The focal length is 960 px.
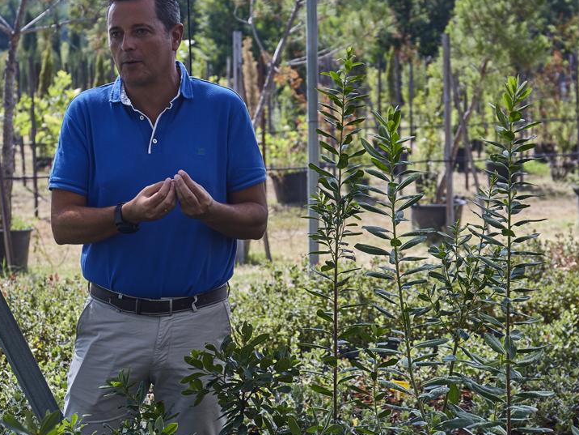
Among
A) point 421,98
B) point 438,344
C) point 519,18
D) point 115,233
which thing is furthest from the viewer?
point 421,98

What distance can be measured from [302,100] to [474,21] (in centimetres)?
334

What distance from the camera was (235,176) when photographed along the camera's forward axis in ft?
7.72

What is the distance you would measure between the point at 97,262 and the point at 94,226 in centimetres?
16

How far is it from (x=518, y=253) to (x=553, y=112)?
44.8 feet

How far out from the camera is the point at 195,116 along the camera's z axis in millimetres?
2323

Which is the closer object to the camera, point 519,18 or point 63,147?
point 63,147

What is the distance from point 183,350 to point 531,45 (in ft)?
29.0

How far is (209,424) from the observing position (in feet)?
7.55

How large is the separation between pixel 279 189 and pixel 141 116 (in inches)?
352

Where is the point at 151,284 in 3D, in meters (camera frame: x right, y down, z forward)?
(-0.32, 0.16, 2.28)

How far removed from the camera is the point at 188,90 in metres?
2.33

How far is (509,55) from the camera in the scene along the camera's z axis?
10319 mm

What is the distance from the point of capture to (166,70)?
2322 millimetres

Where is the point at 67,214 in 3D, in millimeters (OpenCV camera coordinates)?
(-509, -8, 2239)

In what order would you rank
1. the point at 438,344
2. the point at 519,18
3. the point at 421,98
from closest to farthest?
the point at 438,344 → the point at 519,18 → the point at 421,98

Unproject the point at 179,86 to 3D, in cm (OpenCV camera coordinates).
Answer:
(-27, -32, 239)

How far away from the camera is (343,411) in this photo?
3.00 metres

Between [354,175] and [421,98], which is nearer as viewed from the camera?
[354,175]

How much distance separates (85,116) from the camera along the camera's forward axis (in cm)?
232

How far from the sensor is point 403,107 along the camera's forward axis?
49.0 ft

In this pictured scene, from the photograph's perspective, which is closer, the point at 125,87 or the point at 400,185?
the point at 400,185

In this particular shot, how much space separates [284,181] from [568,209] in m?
3.32
